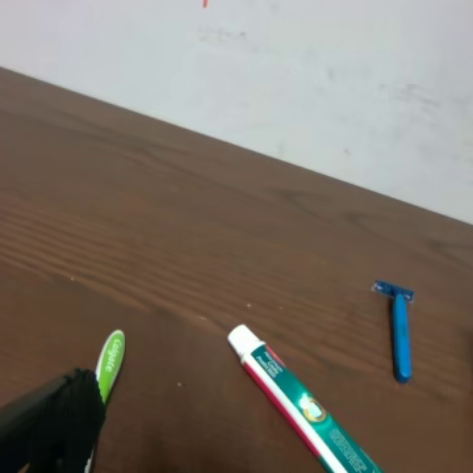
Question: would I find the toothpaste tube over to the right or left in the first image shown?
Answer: Right

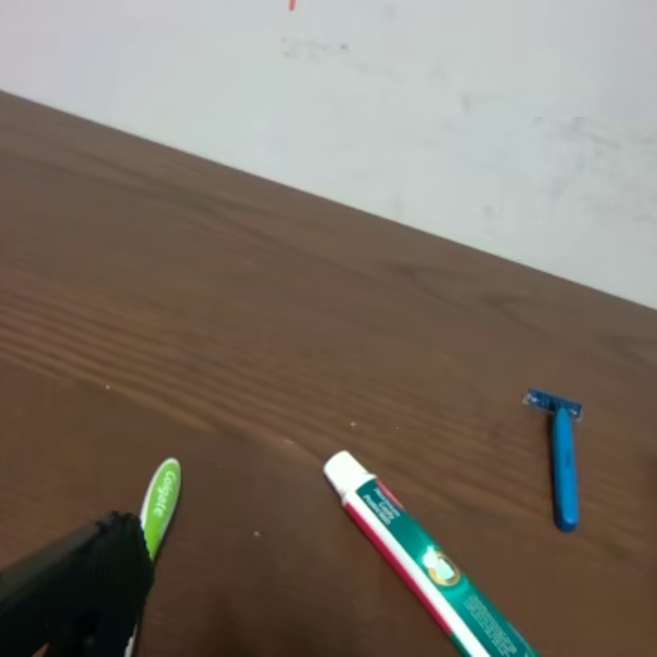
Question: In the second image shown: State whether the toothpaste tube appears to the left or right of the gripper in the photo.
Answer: Right

